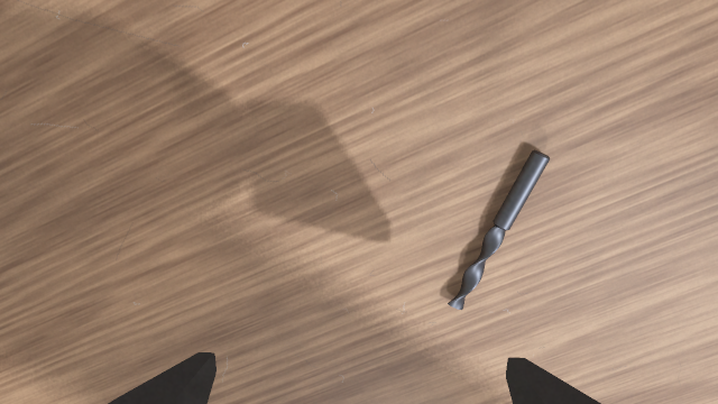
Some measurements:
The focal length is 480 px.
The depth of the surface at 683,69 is 0.157 m.
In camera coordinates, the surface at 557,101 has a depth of 0.161 m.
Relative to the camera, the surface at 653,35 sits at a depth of 0.154 m.
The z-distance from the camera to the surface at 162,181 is 0.171 m.
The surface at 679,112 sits 0.162 m from the camera.
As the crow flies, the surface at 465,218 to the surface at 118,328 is 0.143 m.
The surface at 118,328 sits 0.192 m from the camera.
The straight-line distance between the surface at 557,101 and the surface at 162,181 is 0.139 m.
